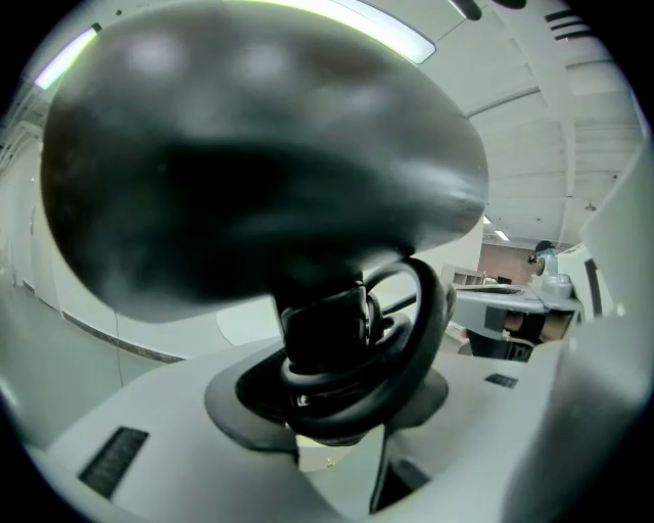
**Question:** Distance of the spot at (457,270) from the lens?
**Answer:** 1.29 metres or so.

